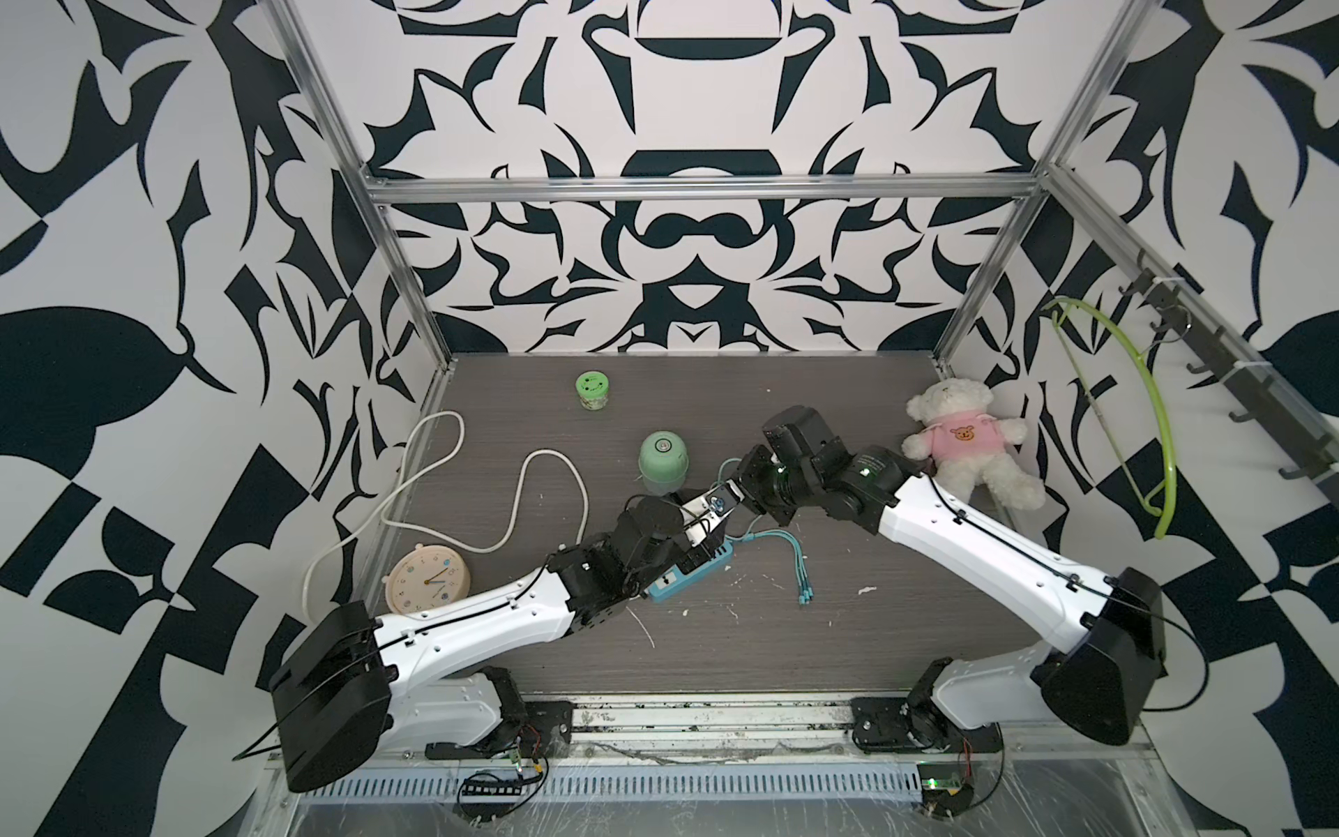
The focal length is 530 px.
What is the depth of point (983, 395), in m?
1.050
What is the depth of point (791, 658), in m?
0.818
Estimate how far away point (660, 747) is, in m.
0.743
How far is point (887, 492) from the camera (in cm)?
52.4
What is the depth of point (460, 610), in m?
0.487
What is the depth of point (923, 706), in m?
0.666
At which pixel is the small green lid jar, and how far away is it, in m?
(591, 386), 1.098 m
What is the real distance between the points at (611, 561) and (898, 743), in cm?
50.6
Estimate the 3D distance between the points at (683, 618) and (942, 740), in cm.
38.3
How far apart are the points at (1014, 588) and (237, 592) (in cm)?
88.4
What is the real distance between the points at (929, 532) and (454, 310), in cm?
101.6
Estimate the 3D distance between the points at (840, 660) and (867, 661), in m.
0.045
